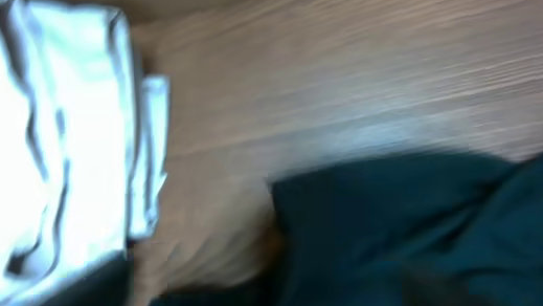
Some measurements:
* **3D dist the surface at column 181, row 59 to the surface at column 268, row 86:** 4.1in
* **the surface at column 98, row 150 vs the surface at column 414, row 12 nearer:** the surface at column 98, row 150
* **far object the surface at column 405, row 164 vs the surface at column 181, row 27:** the surface at column 181, row 27
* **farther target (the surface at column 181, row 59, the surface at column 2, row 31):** the surface at column 181, row 59
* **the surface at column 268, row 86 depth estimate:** 14.1in
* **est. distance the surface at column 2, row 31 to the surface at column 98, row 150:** 4.5in
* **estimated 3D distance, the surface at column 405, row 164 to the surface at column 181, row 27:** 11.2in
